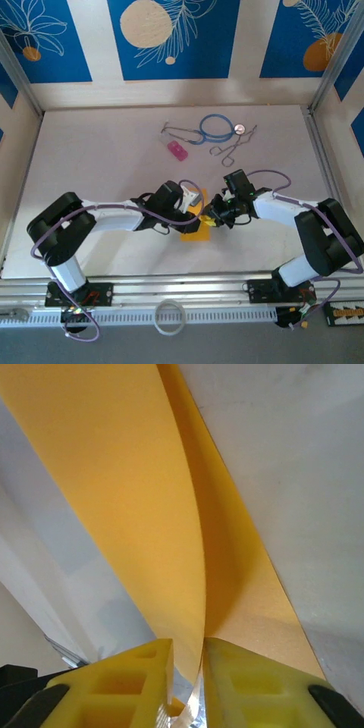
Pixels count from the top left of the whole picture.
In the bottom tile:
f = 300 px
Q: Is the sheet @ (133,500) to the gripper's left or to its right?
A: left
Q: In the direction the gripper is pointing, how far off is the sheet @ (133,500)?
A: about 40 mm
